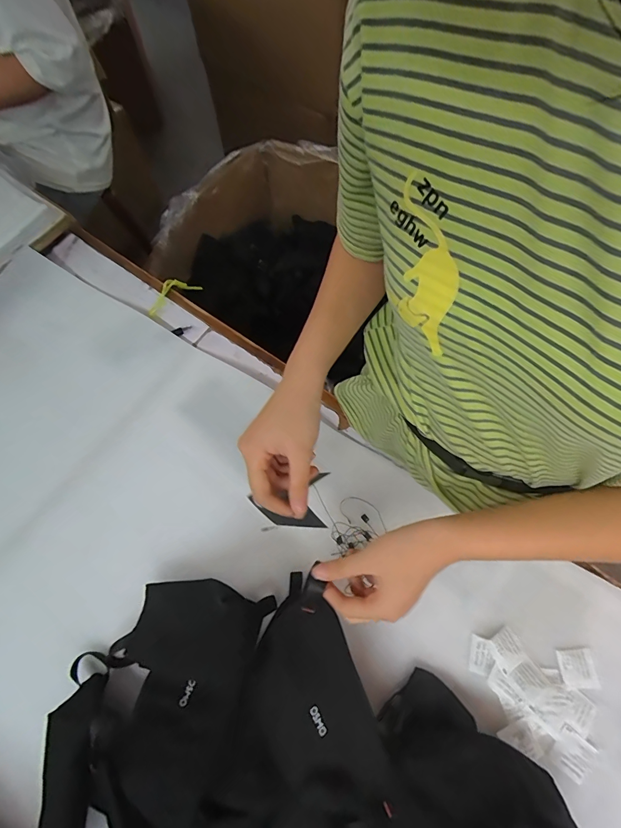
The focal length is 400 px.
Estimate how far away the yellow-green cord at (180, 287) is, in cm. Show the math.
Edge pixels: (148, 315), (200, 286)
True size ≈ 10.4 cm
Size in the image = √((200 - 148)² + (315 - 286)²) = 60 px
Distance from the camera = focal length · true size / size in the image = 400 · 10.4 / 60 = 69.3 cm
